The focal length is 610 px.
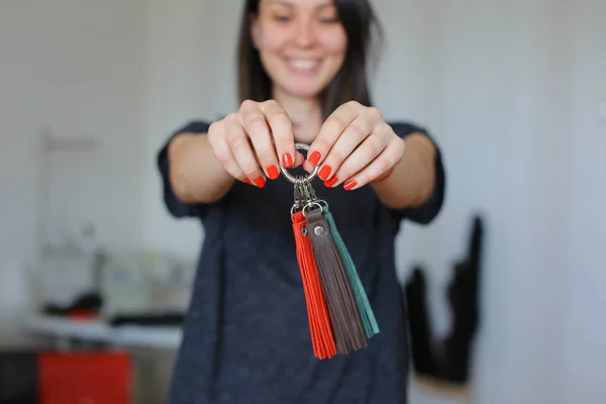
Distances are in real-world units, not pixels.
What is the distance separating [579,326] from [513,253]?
0.27 metres

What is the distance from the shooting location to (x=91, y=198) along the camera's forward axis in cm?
225

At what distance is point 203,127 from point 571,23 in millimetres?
1372

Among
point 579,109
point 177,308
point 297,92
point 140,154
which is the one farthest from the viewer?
point 140,154

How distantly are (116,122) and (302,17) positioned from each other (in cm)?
174

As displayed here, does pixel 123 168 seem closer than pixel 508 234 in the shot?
No

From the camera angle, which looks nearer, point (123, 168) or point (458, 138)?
point (458, 138)

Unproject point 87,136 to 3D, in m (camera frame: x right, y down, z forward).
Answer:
(-0.78, -0.23, 2.21)

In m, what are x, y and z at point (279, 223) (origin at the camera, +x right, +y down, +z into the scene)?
(-0.03, 0.03, 0.79)

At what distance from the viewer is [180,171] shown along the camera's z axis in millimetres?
687

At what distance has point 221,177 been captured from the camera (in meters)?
0.64

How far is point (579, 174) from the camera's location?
1.72 metres

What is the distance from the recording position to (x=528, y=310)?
182 cm

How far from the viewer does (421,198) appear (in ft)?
2.37

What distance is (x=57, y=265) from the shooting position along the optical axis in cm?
208

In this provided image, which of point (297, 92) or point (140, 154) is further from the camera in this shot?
point (140, 154)

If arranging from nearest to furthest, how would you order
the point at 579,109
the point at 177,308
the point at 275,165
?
the point at 275,165, the point at 579,109, the point at 177,308

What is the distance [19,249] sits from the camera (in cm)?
194

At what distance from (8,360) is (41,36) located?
3.52ft

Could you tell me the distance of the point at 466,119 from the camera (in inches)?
75.2

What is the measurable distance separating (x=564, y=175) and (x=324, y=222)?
4.76 feet

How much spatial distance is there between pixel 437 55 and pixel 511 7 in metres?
0.26

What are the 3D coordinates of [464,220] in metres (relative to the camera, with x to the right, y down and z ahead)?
(0.50, 0.06, 1.91)
